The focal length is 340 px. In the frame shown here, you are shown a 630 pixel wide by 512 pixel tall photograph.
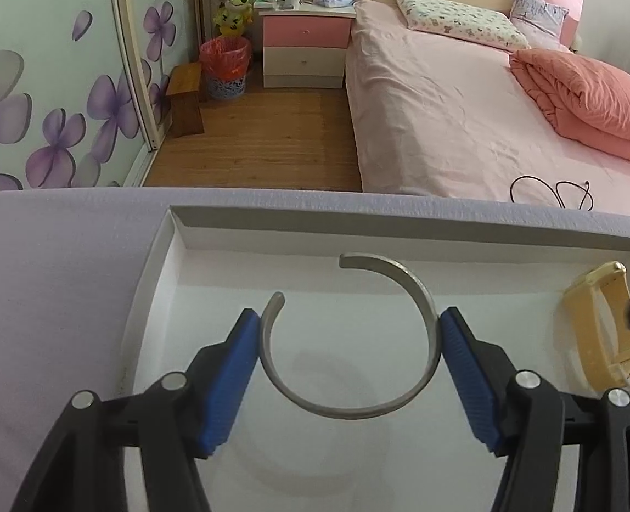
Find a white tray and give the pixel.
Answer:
[408, 230]

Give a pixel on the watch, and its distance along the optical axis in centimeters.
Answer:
(599, 334), 12.9 centimeters

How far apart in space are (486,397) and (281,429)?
9.5 centimetres

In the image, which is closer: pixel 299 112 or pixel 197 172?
pixel 197 172

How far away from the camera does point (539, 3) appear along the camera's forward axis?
118.1cm

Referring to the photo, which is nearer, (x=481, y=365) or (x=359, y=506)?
(x=481, y=365)

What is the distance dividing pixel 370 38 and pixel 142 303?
4.524 feet

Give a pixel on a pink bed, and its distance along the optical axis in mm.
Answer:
(462, 120), 813 mm

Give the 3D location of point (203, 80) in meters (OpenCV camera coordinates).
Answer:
(-0.572, -0.849, 1.442)

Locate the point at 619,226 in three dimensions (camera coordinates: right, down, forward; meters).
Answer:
(0.274, -0.021, 0.212)

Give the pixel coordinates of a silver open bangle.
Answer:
(353, 413)

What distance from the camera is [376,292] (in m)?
0.170

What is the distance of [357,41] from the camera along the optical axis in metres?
1.248

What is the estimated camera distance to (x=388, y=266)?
13.1cm

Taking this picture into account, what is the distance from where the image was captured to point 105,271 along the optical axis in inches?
6.78

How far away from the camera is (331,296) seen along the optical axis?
0.168 metres

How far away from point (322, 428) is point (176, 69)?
1.700m

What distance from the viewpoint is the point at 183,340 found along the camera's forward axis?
15.2 cm

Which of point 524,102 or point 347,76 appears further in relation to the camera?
point 347,76

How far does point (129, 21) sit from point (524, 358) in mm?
1363

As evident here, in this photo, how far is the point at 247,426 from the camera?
13.2cm
